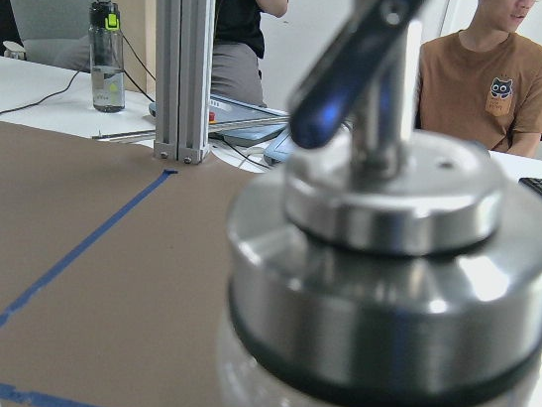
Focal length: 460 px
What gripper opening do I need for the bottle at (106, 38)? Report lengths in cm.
7.1 cm

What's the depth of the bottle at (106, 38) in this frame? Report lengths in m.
1.002 m

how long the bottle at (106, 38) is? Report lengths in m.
0.235 m

